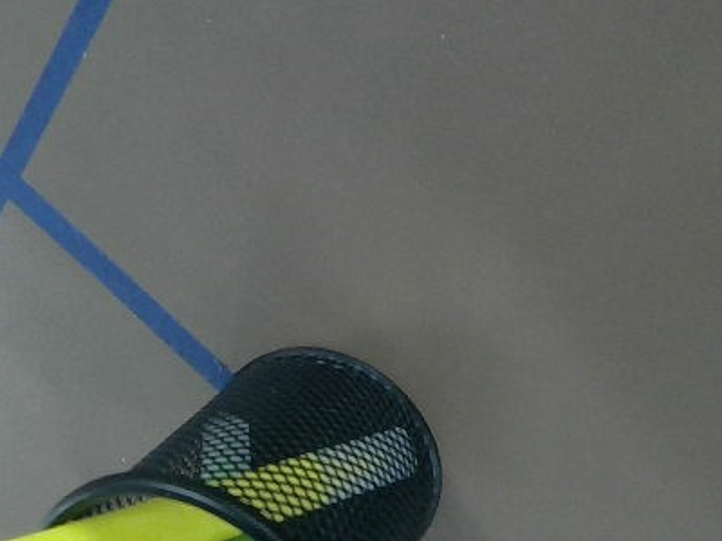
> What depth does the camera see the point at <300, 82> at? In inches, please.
That's 9.7 in.
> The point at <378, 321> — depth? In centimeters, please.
The depth is 25.8 cm.
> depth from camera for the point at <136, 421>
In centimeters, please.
Roughly 30.0 cm from the viewpoint.
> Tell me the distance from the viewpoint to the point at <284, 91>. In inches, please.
Depth: 9.8 in.
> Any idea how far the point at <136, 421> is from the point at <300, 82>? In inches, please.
About 5.5 in, straight-line.
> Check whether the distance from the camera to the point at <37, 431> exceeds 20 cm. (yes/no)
yes
